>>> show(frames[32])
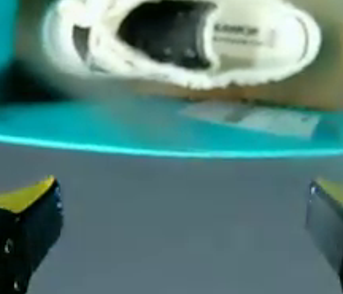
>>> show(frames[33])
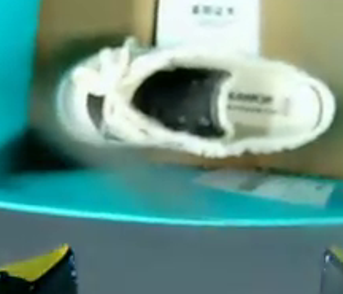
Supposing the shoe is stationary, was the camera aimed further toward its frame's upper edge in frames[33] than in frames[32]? Yes.
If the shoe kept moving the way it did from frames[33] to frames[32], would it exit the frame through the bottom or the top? The top.
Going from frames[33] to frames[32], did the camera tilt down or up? Down.
